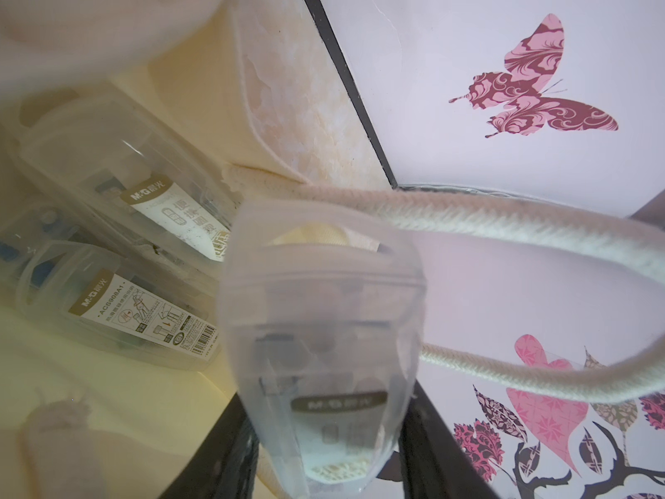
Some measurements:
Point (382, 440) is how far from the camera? 76mm
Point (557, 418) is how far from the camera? 475mm
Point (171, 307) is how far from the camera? 185mm
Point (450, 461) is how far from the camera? 64mm
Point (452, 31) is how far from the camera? 299mm
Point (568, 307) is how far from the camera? 512mm
